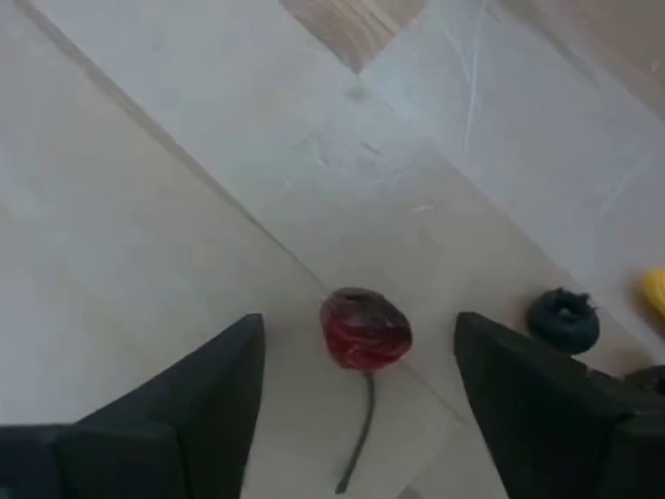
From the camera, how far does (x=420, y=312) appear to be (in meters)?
0.11

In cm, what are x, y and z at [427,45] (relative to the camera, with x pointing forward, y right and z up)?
(11.5, 2.4, 5.2)

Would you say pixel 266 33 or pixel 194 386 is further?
pixel 266 33

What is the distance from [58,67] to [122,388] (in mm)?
85

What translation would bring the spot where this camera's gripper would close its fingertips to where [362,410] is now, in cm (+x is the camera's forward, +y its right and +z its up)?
(0.3, 0.0, -2.1)

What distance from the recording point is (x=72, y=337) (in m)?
0.11

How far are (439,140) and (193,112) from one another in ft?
0.21

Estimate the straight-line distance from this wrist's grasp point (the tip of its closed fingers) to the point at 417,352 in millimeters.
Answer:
16

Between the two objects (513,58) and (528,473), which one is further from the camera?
(513,58)

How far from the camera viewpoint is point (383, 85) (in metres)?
0.11

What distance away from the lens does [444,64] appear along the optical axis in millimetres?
114

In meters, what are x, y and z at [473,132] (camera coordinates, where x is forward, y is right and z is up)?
(0.114, 0.035, 0.029)

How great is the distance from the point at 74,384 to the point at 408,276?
8.9 centimetres

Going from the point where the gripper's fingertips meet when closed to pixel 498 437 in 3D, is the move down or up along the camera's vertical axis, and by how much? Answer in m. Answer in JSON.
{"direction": "down", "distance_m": 0.017}

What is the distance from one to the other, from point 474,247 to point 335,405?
0.05 meters

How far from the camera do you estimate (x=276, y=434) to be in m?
0.11

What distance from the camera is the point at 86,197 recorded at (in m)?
0.11

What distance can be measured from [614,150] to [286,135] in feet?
0.27

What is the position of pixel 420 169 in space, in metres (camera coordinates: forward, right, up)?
(0.114, 0.022, 0.020)

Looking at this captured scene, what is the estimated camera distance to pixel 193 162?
0.11m

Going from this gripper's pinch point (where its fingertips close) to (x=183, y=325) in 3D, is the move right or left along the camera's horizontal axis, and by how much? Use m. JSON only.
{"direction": "left", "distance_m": 0.045}

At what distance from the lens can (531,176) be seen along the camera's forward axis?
4.47 inches

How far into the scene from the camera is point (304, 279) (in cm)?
11.3

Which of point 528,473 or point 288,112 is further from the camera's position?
point 288,112
